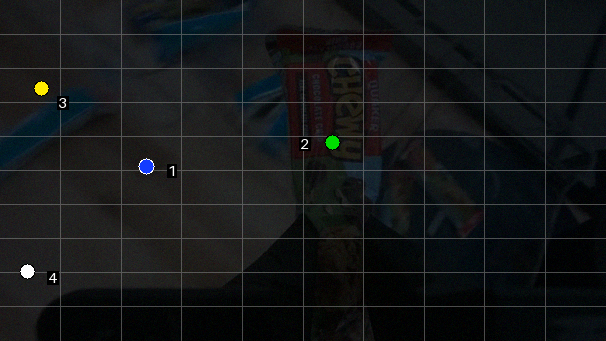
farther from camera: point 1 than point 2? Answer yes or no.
yes

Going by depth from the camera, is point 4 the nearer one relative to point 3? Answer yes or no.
yes

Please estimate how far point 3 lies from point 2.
About 13.6 inches, straight-line.

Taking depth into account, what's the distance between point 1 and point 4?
4.9 inches or so.

